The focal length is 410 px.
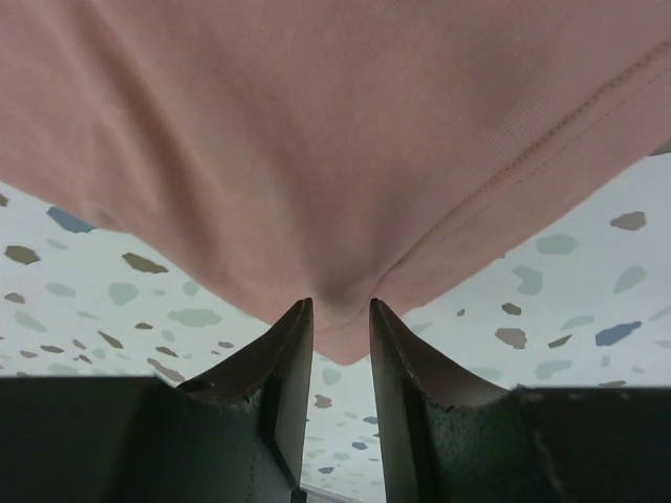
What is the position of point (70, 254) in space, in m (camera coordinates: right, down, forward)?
(-0.120, -0.002, 0.180)

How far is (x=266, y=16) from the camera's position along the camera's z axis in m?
0.10

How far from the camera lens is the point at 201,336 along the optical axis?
22.0cm

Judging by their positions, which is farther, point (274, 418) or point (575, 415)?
point (274, 418)

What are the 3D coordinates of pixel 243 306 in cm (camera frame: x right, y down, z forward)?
(-4.7, 2.3, 19.5)

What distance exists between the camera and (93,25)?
111 mm

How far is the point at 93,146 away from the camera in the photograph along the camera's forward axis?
140 millimetres

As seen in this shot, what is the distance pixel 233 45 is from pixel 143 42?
0.03m

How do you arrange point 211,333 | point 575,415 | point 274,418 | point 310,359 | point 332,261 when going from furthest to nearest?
1. point 211,333
2. point 332,261
3. point 310,359
4. point 274,418
5. point 575,415

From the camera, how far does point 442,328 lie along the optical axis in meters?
0.19

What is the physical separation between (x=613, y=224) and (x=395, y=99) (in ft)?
0.29

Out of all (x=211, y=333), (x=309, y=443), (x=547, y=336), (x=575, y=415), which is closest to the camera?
(x=575, y=415)

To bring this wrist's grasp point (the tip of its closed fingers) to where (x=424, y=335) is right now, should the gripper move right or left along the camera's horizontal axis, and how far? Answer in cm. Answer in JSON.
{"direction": "right", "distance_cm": 4.0}

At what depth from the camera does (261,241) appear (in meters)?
0.17

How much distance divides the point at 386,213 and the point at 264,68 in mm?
64

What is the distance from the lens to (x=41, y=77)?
0.402 feet

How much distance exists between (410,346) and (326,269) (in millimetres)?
80

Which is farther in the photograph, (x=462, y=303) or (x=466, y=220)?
(x=462, y=303)

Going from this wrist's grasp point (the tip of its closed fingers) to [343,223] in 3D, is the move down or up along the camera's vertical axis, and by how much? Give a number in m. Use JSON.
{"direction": "up", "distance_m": 0.031}

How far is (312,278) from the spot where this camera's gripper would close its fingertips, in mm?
31

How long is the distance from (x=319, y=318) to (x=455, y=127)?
4.32 inches

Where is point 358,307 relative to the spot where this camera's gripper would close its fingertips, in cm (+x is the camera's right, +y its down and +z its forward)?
(0.8, 0.4, 3.8)

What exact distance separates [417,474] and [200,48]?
0.378ft

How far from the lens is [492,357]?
0.21 metres

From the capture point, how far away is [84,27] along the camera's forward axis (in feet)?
0.36

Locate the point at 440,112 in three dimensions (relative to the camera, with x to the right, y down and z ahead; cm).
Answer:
(2.8, -4.3, 12.1)

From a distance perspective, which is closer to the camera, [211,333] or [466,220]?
[466,220]
